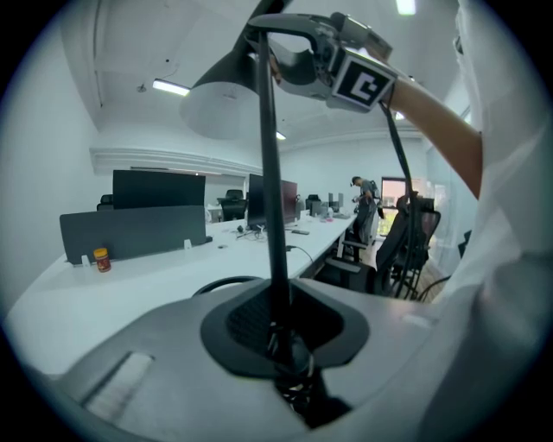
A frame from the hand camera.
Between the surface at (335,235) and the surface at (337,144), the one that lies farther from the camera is the surface at (337,144).
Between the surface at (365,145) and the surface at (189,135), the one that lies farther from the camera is the surface at (365,145).
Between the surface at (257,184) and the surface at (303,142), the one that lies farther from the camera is the surface at (303,142).
